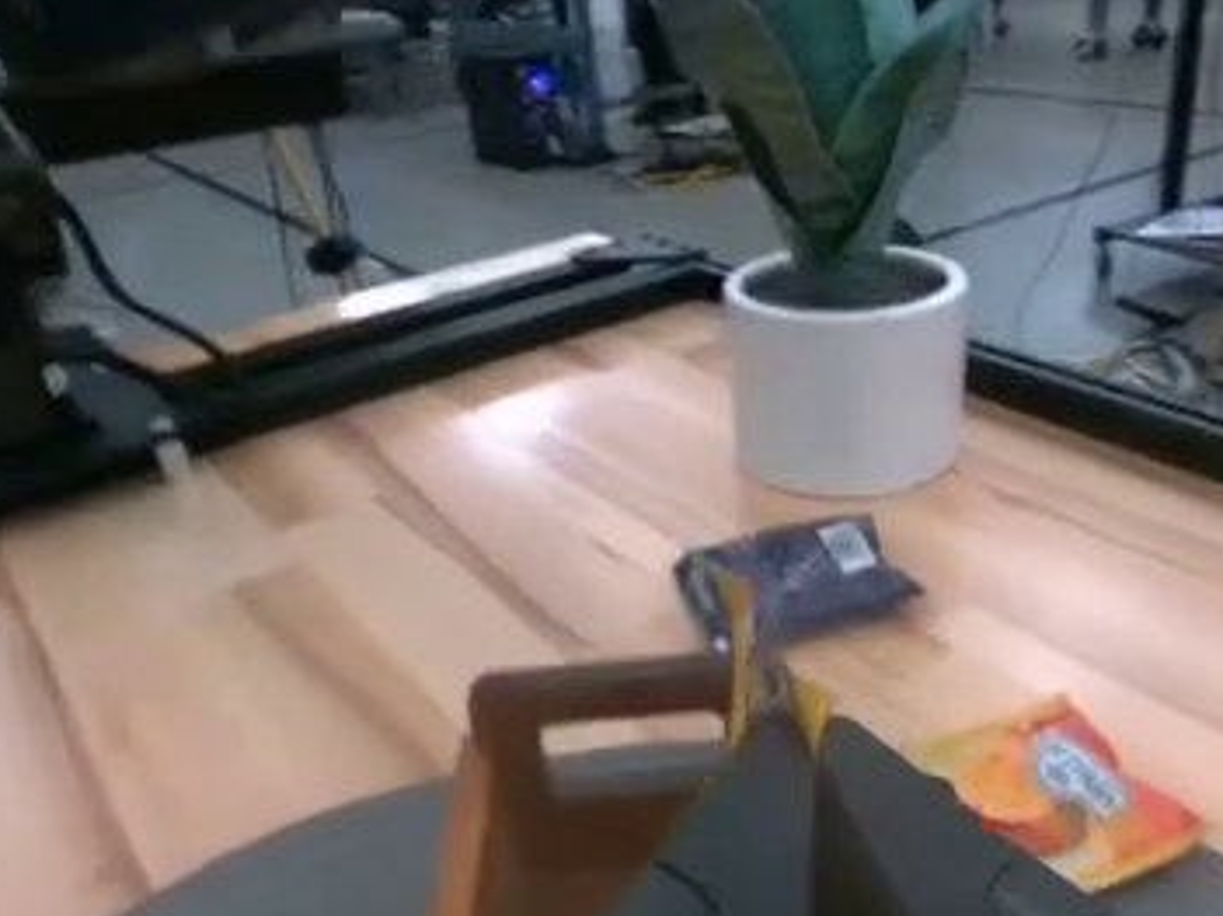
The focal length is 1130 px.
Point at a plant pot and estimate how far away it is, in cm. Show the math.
Position in the image: (848, 374)
Endpoints: (734, 380), (963, 367)
Size in pixels = sqrt((963 - 734)^2 + (380 - 367)^2) = 229 px
Real size ≈ 8.9 cm
Depth = focal length * real size / size in pixels = 1130 * 8.9 / 229 = 43.9 cm
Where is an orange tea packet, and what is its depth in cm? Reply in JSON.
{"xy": [1033, 771], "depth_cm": 29.2}
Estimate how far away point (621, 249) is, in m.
0.69
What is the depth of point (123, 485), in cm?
50.5
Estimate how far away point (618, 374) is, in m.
0.57
